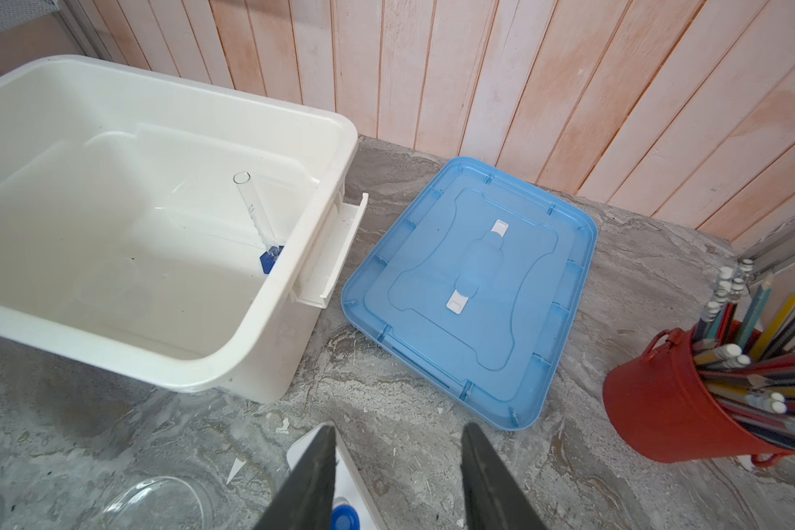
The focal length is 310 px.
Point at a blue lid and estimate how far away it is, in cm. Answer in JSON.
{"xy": [463, 291], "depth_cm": 38.5}
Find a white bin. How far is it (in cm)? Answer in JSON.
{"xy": [120, 248], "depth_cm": 38.9}
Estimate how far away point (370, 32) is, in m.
0.435
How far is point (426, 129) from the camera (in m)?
0.511
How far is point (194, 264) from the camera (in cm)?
38.5
